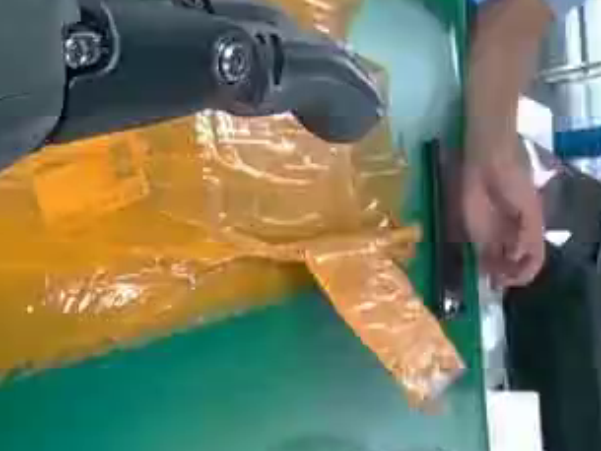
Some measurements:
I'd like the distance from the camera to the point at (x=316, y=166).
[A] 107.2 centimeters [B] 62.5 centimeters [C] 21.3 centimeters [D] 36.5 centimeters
B
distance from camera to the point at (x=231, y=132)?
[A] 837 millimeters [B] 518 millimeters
B
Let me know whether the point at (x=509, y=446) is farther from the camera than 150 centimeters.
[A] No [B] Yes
A
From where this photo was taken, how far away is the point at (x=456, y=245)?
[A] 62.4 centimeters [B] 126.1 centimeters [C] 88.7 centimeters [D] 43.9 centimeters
C
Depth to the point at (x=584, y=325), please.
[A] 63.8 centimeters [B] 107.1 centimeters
B
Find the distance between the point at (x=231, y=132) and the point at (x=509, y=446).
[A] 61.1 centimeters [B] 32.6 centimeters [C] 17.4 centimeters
A
